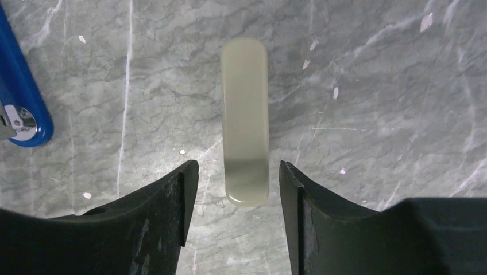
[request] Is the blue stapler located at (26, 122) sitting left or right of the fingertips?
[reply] Left
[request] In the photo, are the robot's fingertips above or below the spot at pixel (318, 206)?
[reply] Above
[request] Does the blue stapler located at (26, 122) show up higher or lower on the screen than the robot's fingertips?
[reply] Higher
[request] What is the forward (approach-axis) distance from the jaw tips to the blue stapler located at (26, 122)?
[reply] 4.6 centimeters
